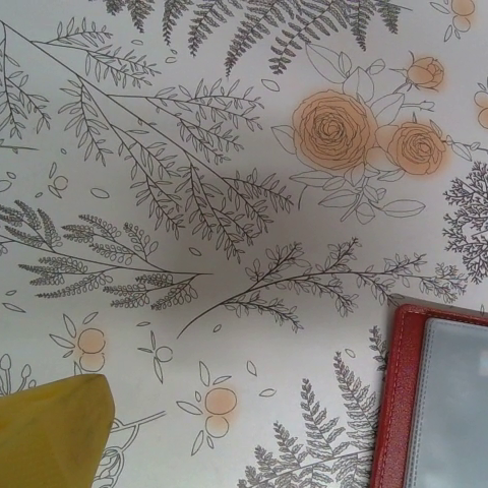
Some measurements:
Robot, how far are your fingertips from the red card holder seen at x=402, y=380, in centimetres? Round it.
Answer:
The gap is 9 centimetres.
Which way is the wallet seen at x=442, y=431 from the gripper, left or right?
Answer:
Should be right.
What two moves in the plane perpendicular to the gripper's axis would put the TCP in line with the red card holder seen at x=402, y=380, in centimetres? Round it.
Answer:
Go 4 centimetres right and 5 centimetres down.
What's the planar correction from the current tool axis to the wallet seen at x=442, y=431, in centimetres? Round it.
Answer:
You'd move 6 centimetres right and 8 centimetres down.
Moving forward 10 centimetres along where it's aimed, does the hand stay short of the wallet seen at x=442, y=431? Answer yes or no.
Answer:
No
